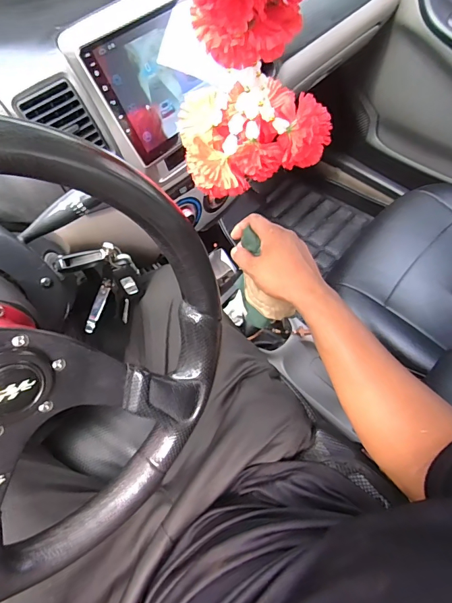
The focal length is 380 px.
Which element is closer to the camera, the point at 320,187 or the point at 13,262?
the point at 13,262

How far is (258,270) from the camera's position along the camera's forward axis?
47.1 cm

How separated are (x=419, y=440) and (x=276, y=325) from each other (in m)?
0.361

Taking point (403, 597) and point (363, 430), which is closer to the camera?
point (403, 597)

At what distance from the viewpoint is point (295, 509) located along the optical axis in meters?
0.404

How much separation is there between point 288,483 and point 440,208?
2.263ft

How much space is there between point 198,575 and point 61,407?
0.201 meters

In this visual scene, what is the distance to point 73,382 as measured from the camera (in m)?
0.293

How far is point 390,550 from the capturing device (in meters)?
0.250

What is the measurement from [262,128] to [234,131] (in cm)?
5.6

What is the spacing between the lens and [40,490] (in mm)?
426

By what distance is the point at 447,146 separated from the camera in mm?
929

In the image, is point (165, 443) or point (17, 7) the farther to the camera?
point (17, 7)

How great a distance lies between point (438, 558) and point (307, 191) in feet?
3.629

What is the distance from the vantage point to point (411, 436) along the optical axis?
15.35 inches

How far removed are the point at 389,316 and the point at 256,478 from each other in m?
0.407

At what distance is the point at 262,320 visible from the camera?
51.3cm

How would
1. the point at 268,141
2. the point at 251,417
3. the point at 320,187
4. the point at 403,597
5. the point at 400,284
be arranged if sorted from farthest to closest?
1. the point at 320,187
2. the point at 400,284
3. the point at 251,417
4. the point at 268,141
5. the point at 403,597

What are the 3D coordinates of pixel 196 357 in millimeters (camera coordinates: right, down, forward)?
(-27, 50, 342)

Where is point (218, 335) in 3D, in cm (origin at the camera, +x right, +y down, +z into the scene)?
(-0.7, 3.1, 34.0)

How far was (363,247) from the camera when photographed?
2.551 ft

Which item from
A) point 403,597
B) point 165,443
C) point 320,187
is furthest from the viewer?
point 320,187

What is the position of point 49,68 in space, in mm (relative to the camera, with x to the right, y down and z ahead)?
(-185, -245, 396)
